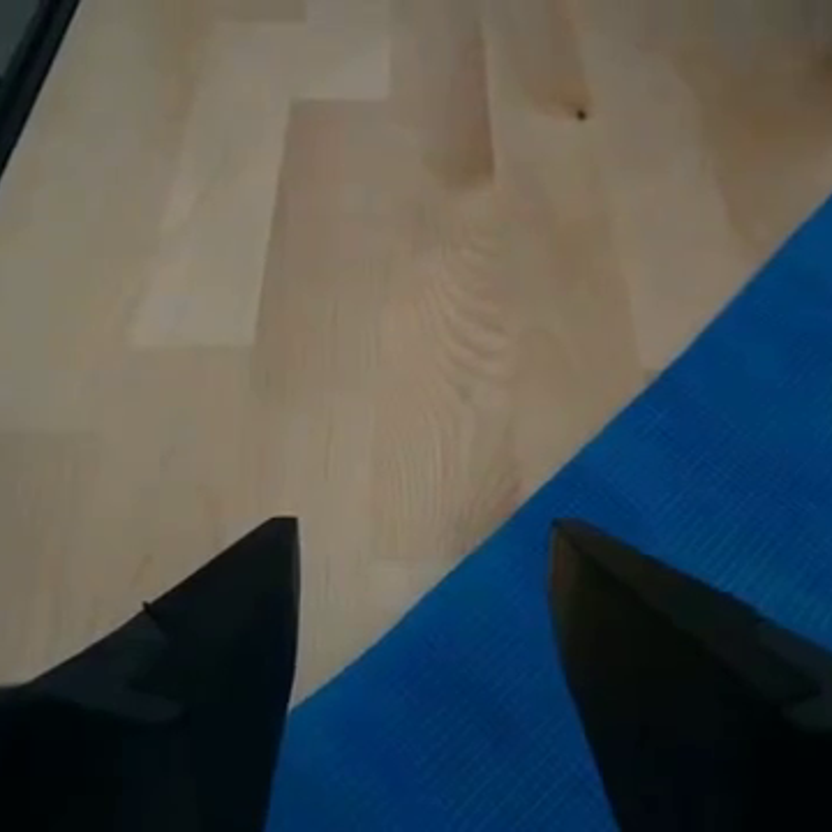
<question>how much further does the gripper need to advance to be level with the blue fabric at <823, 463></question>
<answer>Depth-wise, along the approach, the blue fabric at <823, 463> lies in front of the fingers by 4.2 in.</answer>
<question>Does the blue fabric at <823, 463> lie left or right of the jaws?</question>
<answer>To center on the blue fabric at <823, 463>, the arm must translate right.</answer>
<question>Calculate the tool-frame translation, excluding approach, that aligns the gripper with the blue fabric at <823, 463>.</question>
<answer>The alignment correction needed for the blue fabric at <823, 463> in the gripper frame is 5.1 in to the right and 1.3 in down.</answer>
